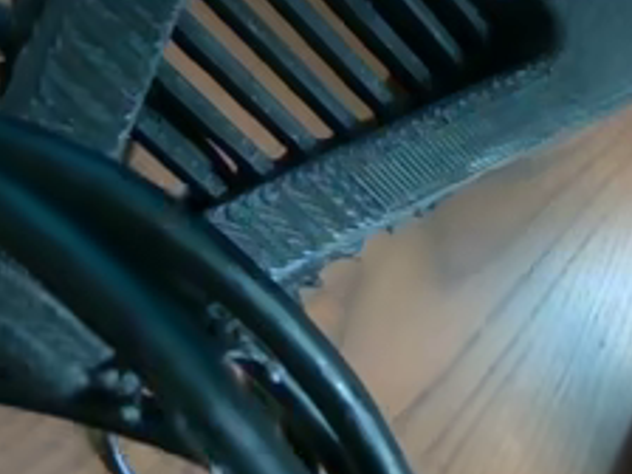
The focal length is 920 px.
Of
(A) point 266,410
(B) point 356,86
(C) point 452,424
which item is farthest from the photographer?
(C) point 452,424

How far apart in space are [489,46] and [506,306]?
37.9 cm

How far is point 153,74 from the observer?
0.093m

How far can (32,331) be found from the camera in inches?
3.59

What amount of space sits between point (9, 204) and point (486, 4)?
0.167ft

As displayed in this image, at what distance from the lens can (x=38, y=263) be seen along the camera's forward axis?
81 mm

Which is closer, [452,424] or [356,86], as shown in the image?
[356,86]

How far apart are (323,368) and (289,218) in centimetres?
1.8

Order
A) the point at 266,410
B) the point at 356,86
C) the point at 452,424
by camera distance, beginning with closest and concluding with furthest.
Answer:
the point at 266,410 < the point at 356,86 < the point at 452,424

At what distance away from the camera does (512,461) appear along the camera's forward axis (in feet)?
1.419

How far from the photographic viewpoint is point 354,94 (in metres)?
0.103

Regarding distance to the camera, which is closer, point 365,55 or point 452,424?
point 365,55

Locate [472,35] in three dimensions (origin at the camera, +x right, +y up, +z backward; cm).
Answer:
(1.7, 2.2, -10.1)

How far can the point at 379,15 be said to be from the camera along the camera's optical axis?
10.1 cm

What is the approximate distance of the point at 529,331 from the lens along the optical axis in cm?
47.3

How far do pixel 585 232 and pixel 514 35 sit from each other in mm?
462

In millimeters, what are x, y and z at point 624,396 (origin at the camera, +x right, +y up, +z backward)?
(180, -93, -511)

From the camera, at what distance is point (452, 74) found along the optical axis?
102 millimetres

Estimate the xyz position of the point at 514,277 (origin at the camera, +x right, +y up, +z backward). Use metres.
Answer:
(0.106, -0.022, -0.480)

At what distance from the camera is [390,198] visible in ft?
0.323

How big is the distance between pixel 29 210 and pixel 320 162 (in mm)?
28
